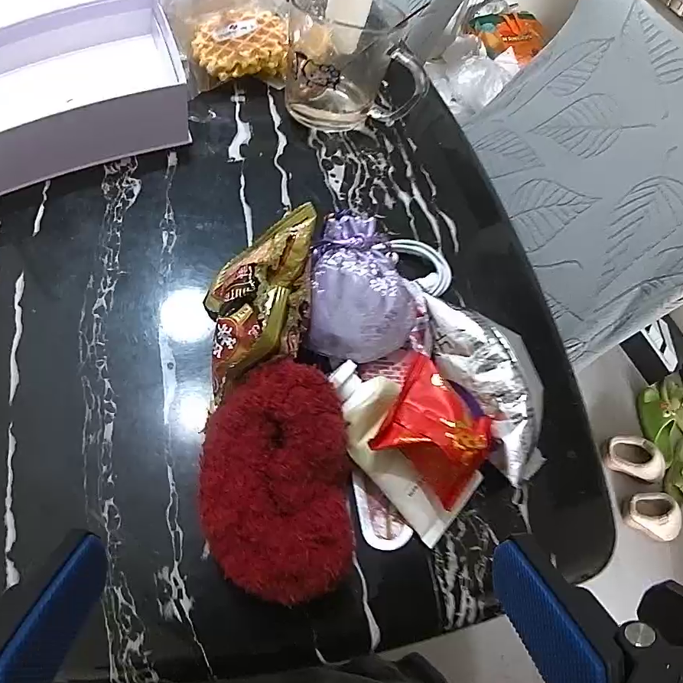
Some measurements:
### how long is the red fuzzy scrunchie actually, not in the image
[cm] Just the number.
10.6

### To pick up the lavender sachet, how wide is it across? [cm] Just the number.
5.4

### Where along the depth axis is the open white box, counting from the camera? [cm] Just the number.
33.4

### Measure how far the open white box at (51, 86) and the lavender sachet at (359, 307) are from each other. [cm] Just the number.
38.0

